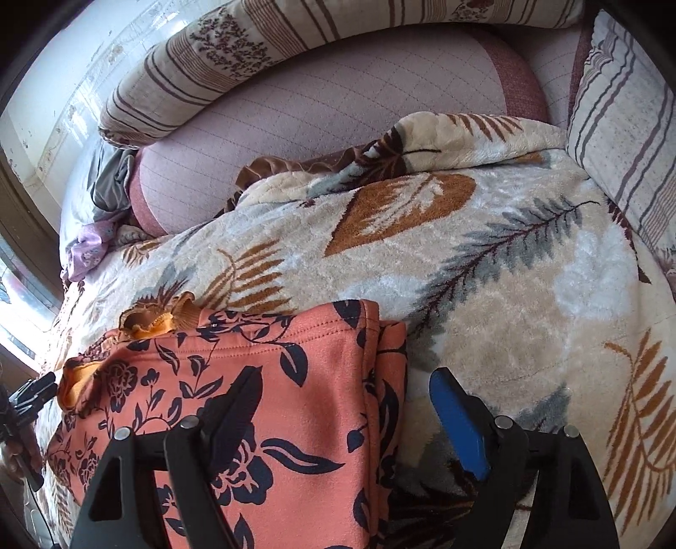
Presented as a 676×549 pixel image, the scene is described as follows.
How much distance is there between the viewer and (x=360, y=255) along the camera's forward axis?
0.714 feet

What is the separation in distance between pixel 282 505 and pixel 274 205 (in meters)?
0.309

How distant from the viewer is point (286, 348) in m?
0.158

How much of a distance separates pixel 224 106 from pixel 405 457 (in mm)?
444

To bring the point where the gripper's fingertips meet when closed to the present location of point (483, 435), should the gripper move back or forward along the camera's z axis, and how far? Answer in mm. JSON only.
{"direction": "back", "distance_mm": 66}

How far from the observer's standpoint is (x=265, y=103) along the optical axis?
268 millimetres

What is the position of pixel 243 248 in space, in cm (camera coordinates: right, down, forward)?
(-10.9, -5.4, 26.7)

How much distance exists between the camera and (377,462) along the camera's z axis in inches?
4.24

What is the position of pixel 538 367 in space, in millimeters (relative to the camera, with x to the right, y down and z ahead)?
(117, 42, 119)

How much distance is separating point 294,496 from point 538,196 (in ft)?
1.031

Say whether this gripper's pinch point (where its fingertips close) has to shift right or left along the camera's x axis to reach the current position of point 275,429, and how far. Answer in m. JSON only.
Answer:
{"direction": "left", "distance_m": 0.039}

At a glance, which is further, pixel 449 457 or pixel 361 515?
pixel 449 457

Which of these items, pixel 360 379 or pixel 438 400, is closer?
pixel 438 400

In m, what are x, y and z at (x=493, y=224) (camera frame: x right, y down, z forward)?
(0.132, -0.064, 0.194)

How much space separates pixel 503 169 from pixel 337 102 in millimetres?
221

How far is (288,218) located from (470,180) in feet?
0.662

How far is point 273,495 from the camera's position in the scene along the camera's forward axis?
0.107 meters

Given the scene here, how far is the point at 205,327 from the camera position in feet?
0.650

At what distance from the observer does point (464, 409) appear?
3.03 inches

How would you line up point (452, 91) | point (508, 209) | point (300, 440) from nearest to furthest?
point (300, 440), point (508, 209), point (452, 91)

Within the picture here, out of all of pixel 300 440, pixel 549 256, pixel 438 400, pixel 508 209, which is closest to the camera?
pixel 438 400

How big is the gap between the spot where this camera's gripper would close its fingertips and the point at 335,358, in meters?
0.013

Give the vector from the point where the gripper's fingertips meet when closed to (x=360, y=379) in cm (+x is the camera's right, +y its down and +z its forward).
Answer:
(0.8, 0.6, 0.2)

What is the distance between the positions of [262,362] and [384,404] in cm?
8.2

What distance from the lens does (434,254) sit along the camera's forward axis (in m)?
0.196

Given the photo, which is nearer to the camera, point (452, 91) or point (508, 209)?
point (508, 209)

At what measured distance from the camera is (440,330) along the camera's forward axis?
0.516 feet
